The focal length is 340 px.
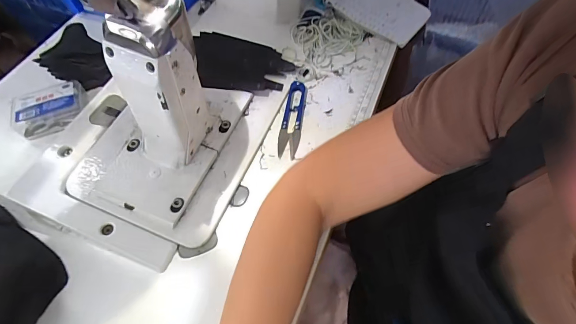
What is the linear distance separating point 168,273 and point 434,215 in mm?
268

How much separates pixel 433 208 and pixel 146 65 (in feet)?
0.910

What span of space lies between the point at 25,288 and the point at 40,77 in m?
0.310

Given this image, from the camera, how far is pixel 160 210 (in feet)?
1.197

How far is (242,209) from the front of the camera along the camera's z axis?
37.8 centimetres

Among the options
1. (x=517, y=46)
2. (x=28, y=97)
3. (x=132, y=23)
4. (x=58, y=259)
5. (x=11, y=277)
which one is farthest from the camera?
(x=28, y=97)

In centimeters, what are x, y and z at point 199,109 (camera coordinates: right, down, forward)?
(-9.5, -5.7, 36.1)

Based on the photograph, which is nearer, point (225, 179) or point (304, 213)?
point (304, 213)

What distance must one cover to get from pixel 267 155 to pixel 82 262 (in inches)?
9.10

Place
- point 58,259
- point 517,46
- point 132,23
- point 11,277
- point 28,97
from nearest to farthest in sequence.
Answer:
point 517,46
point 132,23
point 11,277
point 58,259
point 28,97

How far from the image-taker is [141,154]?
1.289ft

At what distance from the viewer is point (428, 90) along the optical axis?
25.3cm

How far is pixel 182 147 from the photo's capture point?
0.367m

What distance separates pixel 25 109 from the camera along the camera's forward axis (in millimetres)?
439

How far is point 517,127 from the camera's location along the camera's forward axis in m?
0.207

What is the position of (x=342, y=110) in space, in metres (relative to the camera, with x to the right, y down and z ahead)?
(0.072, -0.068, 0.440)

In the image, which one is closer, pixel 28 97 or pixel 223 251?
pixel 223 251

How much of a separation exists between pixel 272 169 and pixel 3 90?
420 millimetres

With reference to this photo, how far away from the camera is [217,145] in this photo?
1.340ft

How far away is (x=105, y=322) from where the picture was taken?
328 millimetres

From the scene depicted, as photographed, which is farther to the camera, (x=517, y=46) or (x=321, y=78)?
(x=321, y=78)

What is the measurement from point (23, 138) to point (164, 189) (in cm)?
23.2

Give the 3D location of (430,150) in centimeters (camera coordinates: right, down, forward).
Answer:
(10.5, -0.8, 24.6)
